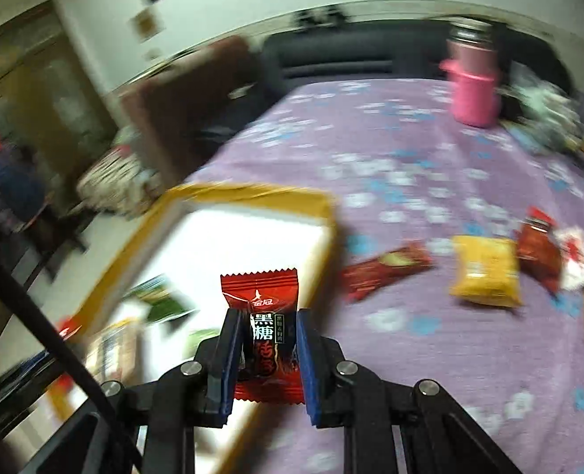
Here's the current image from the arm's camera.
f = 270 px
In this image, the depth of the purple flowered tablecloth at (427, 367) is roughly 16.8 centimetres.
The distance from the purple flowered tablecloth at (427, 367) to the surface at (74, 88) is 342.6 centimetres.
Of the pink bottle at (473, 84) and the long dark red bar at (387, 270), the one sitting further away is the pink bottle.
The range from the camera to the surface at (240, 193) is 30.7 centimetres.
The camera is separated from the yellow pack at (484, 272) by 17.3 centimetres.
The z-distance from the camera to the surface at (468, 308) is 18.7 centimetres.
